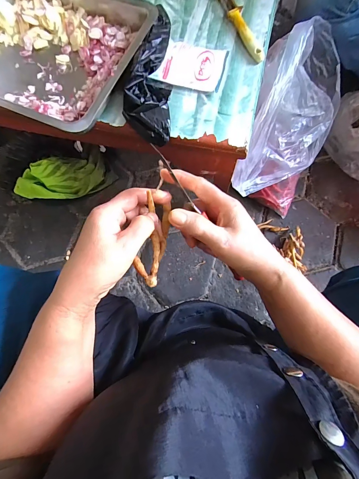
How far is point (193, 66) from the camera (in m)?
0.435
